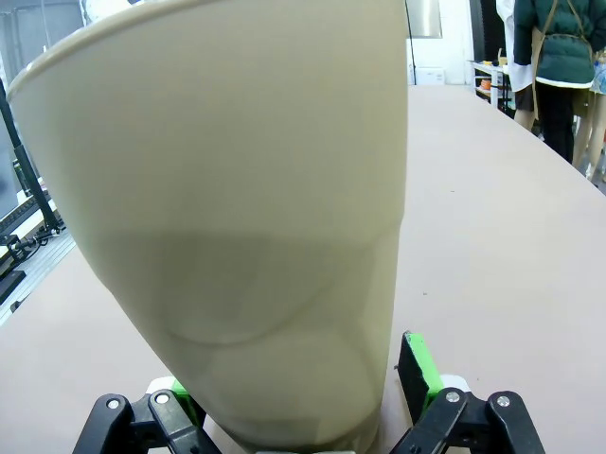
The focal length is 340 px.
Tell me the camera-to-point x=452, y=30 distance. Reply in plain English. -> 3073mm, roughly.
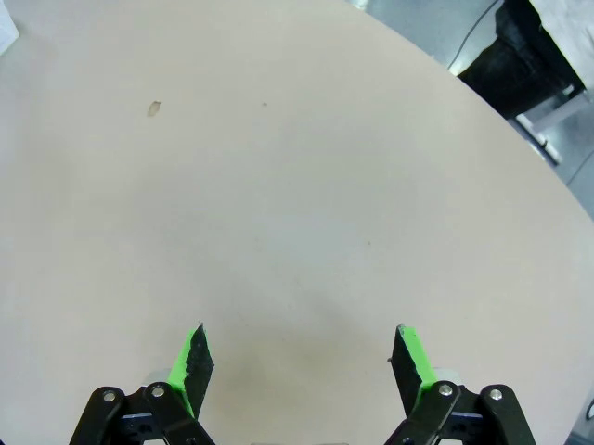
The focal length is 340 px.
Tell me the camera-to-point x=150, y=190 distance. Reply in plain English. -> 247mm, roughly.
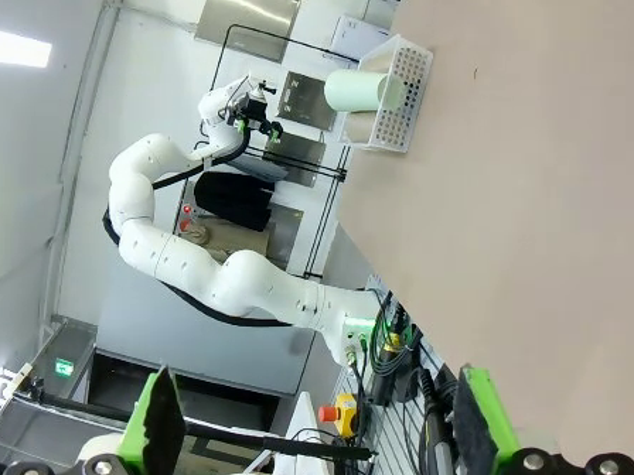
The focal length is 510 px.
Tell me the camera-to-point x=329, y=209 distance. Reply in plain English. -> 4391mm, roughly.
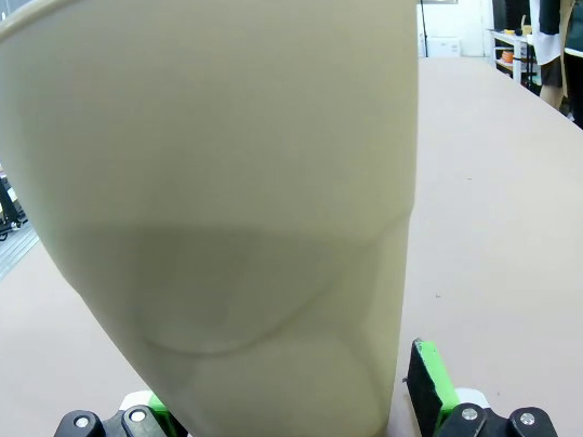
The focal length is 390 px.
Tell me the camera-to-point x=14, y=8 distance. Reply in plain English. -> 2267mm, roughly.
